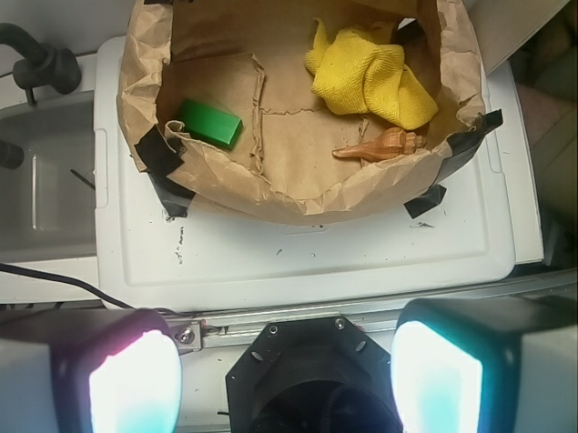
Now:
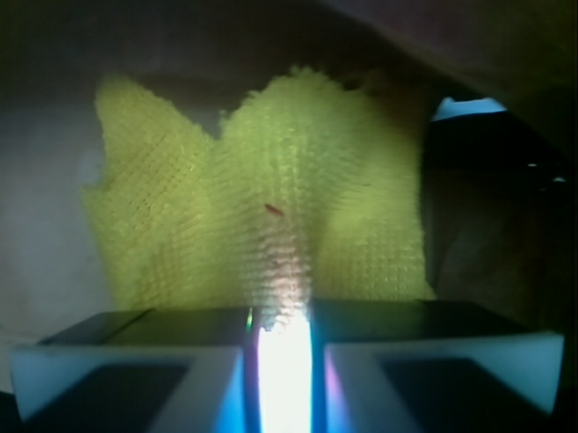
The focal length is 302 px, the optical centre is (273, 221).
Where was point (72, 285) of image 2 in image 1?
[292, 92]
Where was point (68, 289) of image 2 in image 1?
[291, 93]
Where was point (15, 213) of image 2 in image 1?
[272, 73]
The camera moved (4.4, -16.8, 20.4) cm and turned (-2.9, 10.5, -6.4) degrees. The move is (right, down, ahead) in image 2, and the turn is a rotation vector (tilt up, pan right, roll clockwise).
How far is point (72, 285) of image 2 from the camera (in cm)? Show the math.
Match in image 1: (292, 92)
Lens distortion: too large to triangulate
Estimated depth ≈ 9.3 cm
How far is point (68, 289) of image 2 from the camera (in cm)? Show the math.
Match in image 1: (291, 93)
Lens distortion: too large to triangulate
Estimated depth ≈ 9.3 cm
